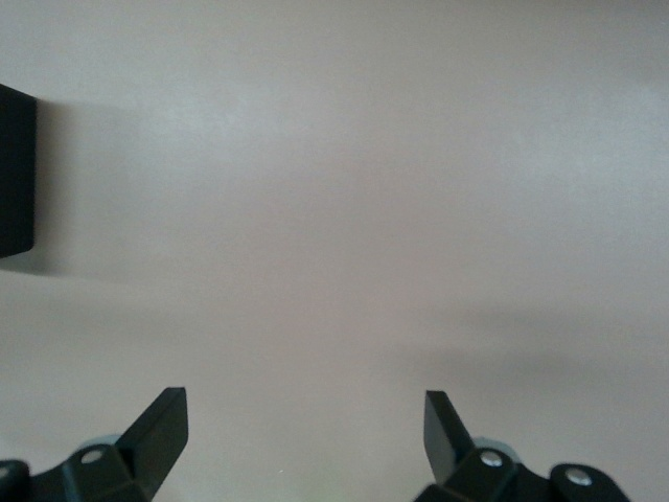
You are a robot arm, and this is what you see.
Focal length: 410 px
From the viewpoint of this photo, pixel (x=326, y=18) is fifty-three centimetres away.
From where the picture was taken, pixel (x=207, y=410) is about sixty-three centimetres away.
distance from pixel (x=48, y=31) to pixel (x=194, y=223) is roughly thirty-three centimetres
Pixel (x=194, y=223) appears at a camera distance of fifty-eight centimetres.
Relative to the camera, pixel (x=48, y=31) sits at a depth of fifty-six centimetres.
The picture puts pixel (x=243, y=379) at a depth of sixty-two centimetres.
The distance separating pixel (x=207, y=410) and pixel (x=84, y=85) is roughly fifty-one centimetres.
